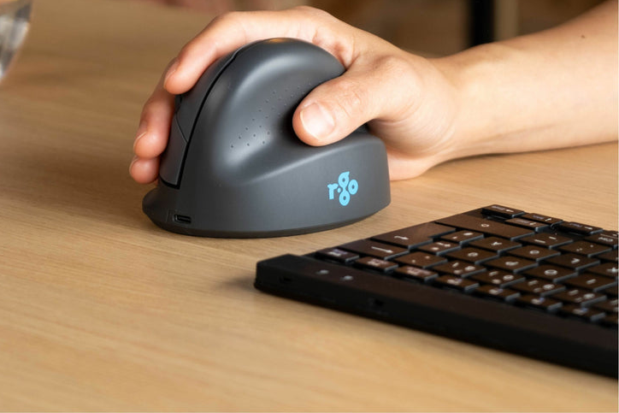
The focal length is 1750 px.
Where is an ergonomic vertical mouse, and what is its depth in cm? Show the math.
Location: (262, 151)
Opposite edges: (162, 156), (385, 148)
Apparent size = sqrt((385 - 162)^2 + (156 - 148)^2) = 223 px
Actual size ≈ 9.1 cm
Distance = focal length * actual size / apparent size = 1750 * 9.1 / 223 = 71.4 cm
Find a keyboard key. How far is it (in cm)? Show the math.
Location: (483, 226)
Opposite edges: (437, 221), (526, 233)
Apparent size = sqrt((526 - 437)^2 + (233 - 221)^2) = 90 px
Actual size ≈ 3.6 cm
Distance = focal length * actual size / apparent size = 1750 * 3.6 / 90 = 70.0 cm
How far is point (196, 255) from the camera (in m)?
0.704
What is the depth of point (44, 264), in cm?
69.3
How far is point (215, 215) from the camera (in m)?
0.713
